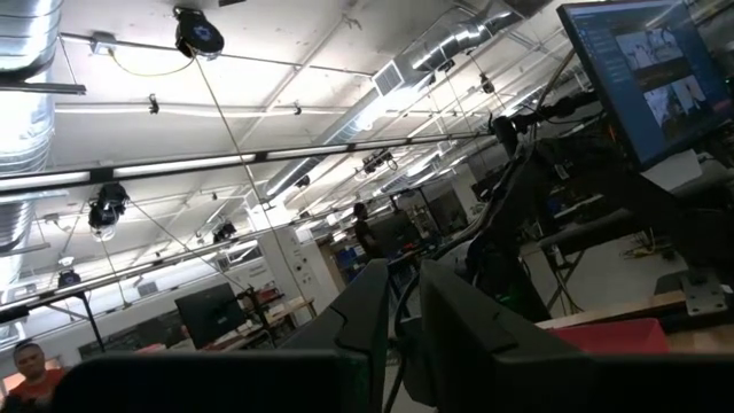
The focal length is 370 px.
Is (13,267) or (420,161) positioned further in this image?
(420,161)

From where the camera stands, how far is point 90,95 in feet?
8.703

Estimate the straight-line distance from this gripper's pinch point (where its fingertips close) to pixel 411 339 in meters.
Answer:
0.251

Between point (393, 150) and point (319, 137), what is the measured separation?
1239 millimetres

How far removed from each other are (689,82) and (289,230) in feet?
16.192

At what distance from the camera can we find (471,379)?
0.220 ft

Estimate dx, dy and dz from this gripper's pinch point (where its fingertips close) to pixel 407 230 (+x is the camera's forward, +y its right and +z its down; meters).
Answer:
(4.939, 0.496, 0.254)

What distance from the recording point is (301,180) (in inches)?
215.73

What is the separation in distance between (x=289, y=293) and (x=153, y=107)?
3104 mm

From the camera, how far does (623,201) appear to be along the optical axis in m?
0.508

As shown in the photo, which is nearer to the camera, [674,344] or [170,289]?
[674,344]

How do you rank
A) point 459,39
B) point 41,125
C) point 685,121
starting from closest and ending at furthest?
point 685,121 < point 41,125 < point 459,39

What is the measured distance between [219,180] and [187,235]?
3.379 ft

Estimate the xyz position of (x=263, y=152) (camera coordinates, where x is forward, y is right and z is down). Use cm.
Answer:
(334.1, -96.3, -52.0)

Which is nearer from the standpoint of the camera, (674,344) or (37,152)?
(674,344)

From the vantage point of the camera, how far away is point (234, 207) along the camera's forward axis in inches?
211.40

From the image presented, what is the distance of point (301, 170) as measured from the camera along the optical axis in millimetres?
5140

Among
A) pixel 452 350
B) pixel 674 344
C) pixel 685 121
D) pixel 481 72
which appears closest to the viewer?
pixel 452 350

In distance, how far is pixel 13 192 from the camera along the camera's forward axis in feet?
7.325

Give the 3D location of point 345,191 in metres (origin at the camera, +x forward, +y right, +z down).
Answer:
(5.639, -0.371, -0.284)

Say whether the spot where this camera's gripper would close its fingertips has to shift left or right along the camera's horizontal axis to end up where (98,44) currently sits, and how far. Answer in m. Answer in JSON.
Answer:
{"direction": "left", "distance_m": 1.711}

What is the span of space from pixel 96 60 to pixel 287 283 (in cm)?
356.4

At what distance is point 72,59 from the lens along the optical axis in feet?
7.679

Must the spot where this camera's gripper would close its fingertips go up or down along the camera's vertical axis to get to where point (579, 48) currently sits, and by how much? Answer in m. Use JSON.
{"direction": "up", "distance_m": 0.390}

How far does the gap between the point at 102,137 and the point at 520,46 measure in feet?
16.185

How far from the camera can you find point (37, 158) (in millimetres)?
2398

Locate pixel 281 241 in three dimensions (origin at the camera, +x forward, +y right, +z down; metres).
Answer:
(5.427, -1.294, 0.462)
